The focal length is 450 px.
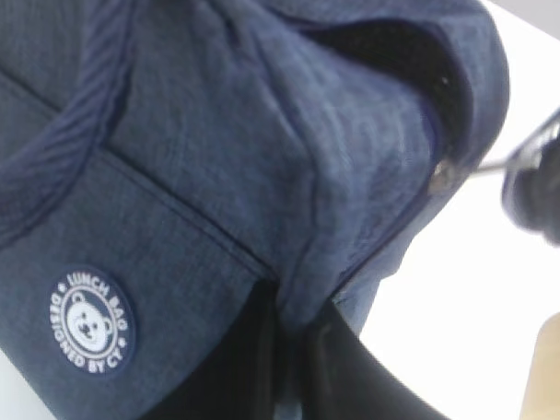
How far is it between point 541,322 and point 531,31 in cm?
41.9

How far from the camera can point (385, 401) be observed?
6.8cm

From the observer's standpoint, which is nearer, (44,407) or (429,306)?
(44,407)

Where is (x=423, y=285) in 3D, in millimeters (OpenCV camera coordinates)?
(93, 48, 296)

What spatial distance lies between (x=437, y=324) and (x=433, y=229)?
7.2 centimetres

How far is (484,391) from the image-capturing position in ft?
0.875

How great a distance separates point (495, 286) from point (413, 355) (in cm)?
9.0

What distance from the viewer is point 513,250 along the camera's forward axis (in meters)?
0.337

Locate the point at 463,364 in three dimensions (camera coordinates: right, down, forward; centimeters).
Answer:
(10.8, 9.1, 27.3)

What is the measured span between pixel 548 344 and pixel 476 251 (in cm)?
7.2

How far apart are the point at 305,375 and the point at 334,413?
0.054 feet

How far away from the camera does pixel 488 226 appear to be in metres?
0.344

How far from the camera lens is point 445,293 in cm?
29.8

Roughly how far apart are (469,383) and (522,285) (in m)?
0.094

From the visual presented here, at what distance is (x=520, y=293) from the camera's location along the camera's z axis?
31.6 centimetres

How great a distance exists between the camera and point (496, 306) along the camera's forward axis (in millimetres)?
304

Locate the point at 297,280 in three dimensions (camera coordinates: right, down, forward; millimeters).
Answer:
(4, 15, 98)

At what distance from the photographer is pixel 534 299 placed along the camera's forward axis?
316mm

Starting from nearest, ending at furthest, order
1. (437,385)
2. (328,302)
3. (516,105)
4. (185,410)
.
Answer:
1. (185,410)
2. (328,302)
3. (437,385)
4. (516,105)

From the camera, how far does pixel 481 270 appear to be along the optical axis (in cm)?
31.7

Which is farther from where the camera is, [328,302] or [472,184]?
[472,184]

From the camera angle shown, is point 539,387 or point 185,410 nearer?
point 185,410

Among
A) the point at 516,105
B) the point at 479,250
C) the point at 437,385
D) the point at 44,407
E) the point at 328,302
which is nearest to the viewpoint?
the point at 328,302
